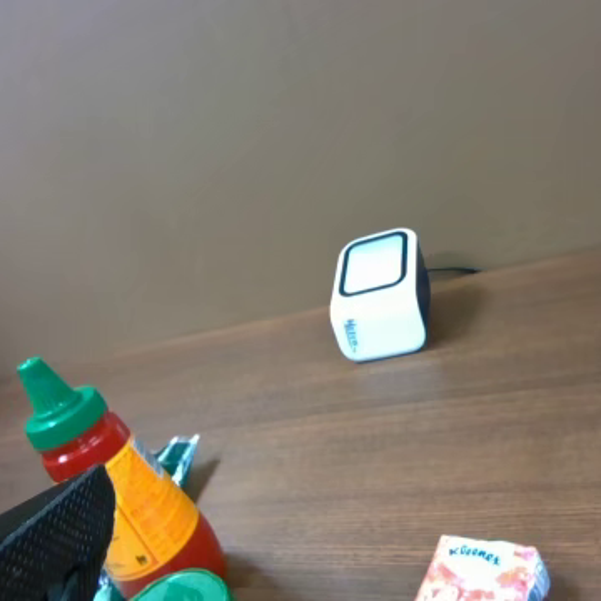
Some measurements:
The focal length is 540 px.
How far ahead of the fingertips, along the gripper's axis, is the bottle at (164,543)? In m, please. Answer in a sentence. Measured along the approach axis, the fingertips are short of the bottle at (164,543) by 0.150 m.
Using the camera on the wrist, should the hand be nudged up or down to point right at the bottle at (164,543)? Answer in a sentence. In the camera picture, the vertical way to aim at the bottle at (164,543) is down.
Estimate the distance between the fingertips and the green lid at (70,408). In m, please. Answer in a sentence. The green lid at (70,408) is located 0.251 m from the end effector's fingertips.
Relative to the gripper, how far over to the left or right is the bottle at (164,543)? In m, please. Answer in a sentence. The horizontal offset in the image from the tool tip to the bottle at (164,543) is 0.122 m left.
